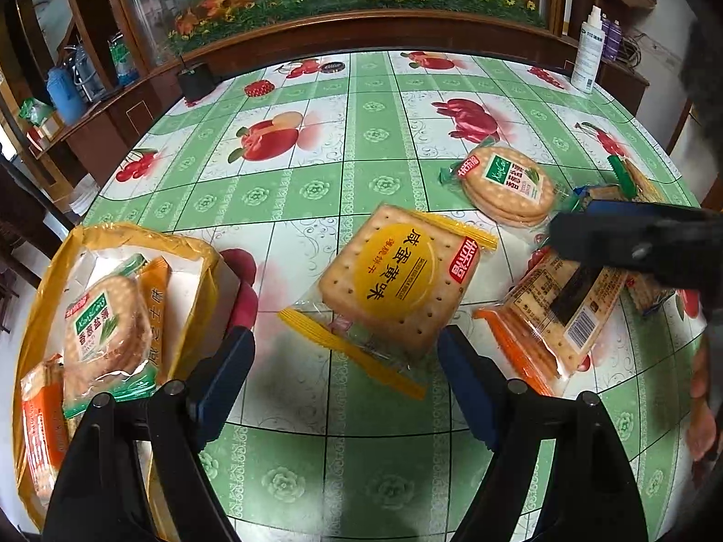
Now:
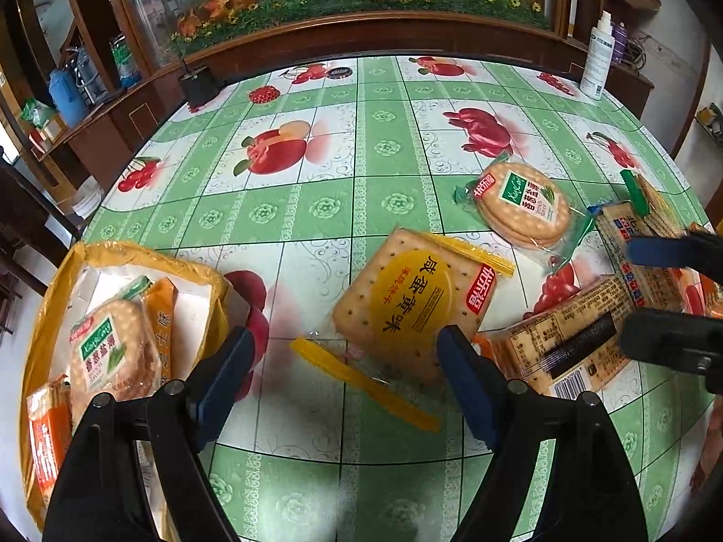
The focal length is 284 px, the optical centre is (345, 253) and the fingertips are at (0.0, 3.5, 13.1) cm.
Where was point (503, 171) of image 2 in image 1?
[488, 154]
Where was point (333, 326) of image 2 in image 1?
[319, 296]
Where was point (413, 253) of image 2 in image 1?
[397, 226]
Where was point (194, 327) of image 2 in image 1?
[186, 301]
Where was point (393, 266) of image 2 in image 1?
[377, 238]
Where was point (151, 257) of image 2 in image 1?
[146, 235]
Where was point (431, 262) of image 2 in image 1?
[414, 235]
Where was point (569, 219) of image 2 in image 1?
[554, 199]
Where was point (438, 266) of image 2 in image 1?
[422, 238]
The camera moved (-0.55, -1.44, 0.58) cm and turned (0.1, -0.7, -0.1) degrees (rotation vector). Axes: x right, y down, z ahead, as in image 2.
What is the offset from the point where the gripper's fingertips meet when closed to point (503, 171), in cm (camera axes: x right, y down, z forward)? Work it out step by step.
In image 1: (488, 154)
Lens distortion: too large to triangulate
Depth by eye ≈ 17.7 cm
Right of the camera ≈ 11.5 cm
Down from the camera ≈ -5.9 cm
Offset = (right, down, depth) − fingertips = (11.5, -5.9, 17.7) − (0.0, 3.5, 13.1) = (11.5, -9.4, 4.6) cm
If I closed now, would that point be between the fingertips? no
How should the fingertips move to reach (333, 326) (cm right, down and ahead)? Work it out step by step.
In image 1: (319, 296)
Lens distortion: small
With the camera's turn undone = (319, 296) rotated by (-0.1, 0.7, 0.1) degrees = (322, 296)
Parallax in y = 296 − 326 = -30 px
Pixels from centre = 296 − 253 = 43 px
Depth = (focal length × move down − pixels from centre × move ahead) ÷ parallax = (284 × (-1.44) − 43 × 0.58) ÷ (-30) = (-408.96 − 24.94) ÷ (-30) = -433.9 ÷ (-30) = 14.5 cm
Right of the camera = (x − centre x) × depth ÷ focal length = (333 − 345) × 14.5 ÷ 284 = -0.6 cm
Down from the camera = (y − centre y) × depth ÷ focal length = (326 − 253) × 14.5 ÷ 284 = 3.7 cm
Offset = (right, down, depth) − fingertips = (-0.6, 3.7, 14.5) − (0.0, 3.5, 13.1) = (-0.6, 0.2, 1.4) cm
If I closed now, would that point be between the fingertips? maybe
